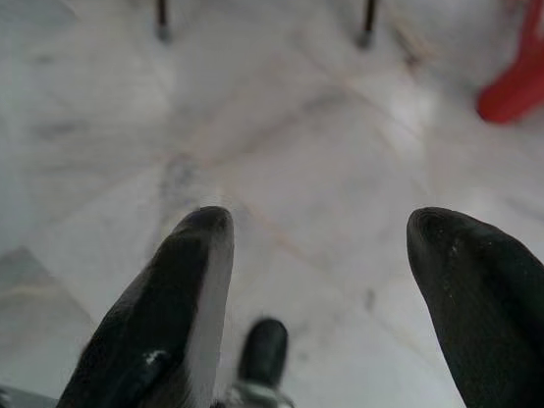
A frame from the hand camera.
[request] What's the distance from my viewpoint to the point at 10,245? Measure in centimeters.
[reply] 78.9
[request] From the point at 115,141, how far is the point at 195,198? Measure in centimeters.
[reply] 21.9
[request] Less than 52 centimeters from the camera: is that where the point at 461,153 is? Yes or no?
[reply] no
